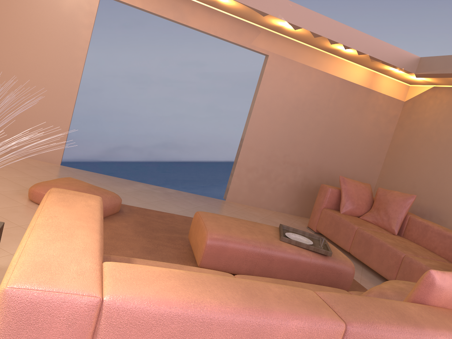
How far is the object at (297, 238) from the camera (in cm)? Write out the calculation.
Endpoints: (285, 233), (313, 242)
Real span ≈ 24.7 cm
Span in the image = √((313 - 285)² + (242 - 233)²) = 29 px
Focal length ≈ 390 px
Depth = focal length · real span / span in the image = 390 · 24.7 / 29 = 332.2 cm
